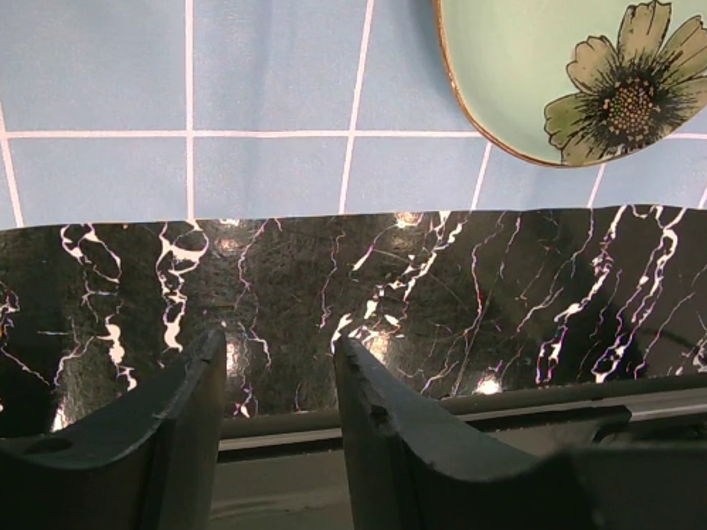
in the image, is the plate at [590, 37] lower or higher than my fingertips Higher
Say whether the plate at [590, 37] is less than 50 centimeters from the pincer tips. Yes
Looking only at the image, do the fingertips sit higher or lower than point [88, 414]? Higher
